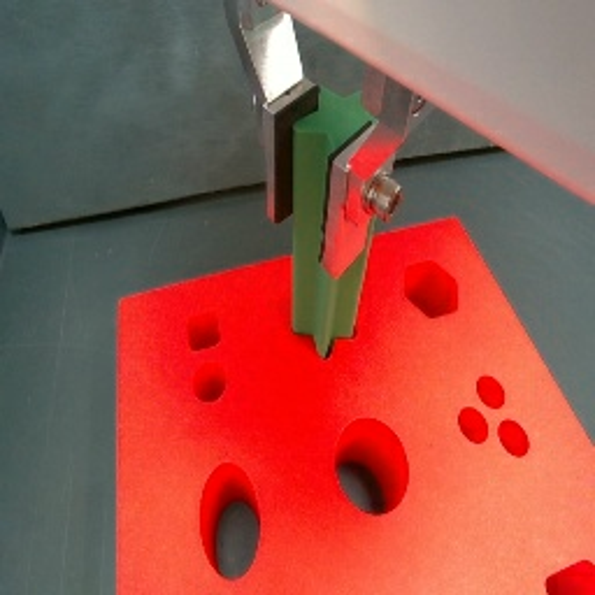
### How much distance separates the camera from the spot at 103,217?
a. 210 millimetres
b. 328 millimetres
b. 328 millimetres

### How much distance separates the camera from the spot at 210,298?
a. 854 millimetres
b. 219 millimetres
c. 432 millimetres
b. 219 millimetres

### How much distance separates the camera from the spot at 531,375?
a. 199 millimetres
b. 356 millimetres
a. 199 millimetres

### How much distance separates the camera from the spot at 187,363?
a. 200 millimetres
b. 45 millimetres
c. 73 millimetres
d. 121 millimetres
a. 200 millimetres

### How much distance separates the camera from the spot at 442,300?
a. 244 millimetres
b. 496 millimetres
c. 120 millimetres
a. 244 millimetres

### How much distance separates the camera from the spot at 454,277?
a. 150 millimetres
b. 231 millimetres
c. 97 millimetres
b. 231 millimetres

